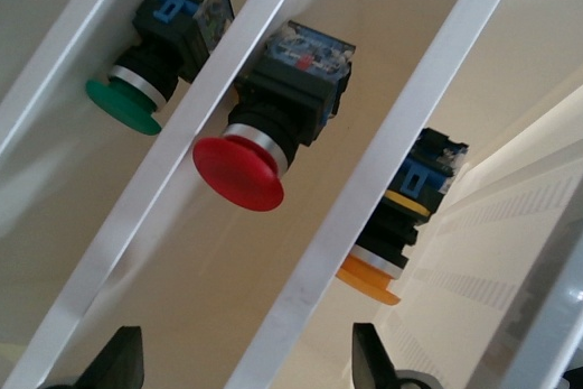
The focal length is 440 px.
(1) Width across the red-capped button, please. Give it in centimeters. Digits only.
Solution: 3.7
(2) How far is the red-capped button from where the picture was taken in centimeters? Digits only.
Solution: 15.5
